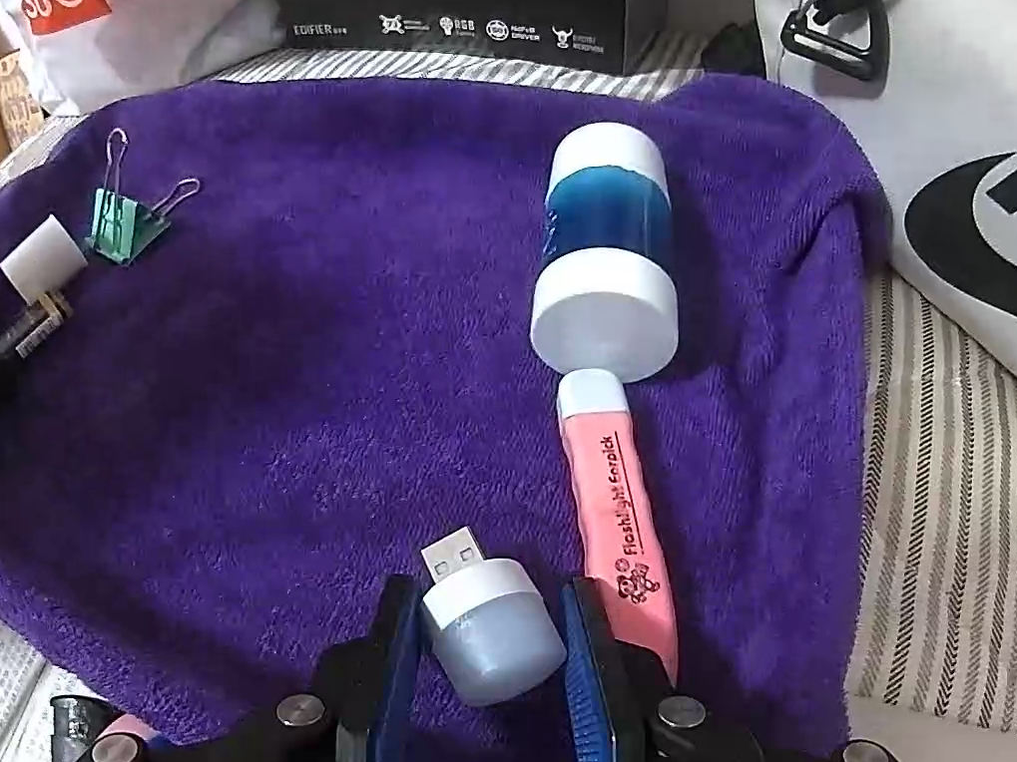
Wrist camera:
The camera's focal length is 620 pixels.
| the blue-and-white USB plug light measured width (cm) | 2.3 |
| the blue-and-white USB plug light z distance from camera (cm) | 10.6 |
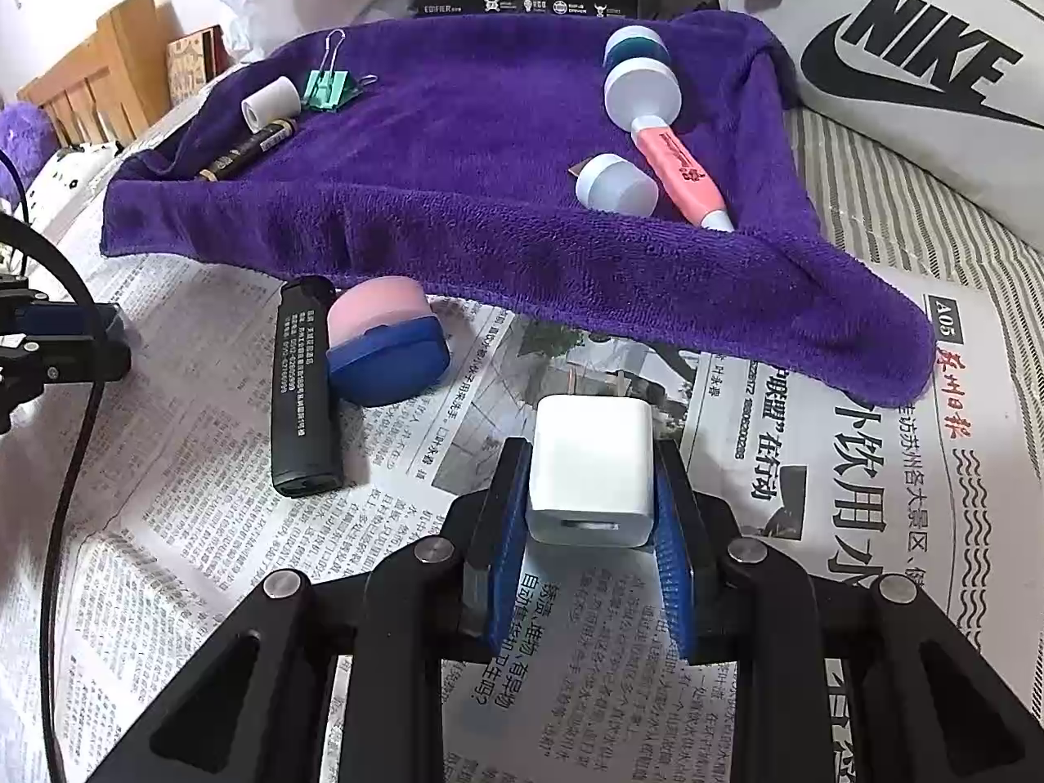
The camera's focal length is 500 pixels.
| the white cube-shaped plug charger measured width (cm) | 2.6 |
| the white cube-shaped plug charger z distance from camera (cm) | 10.1 |
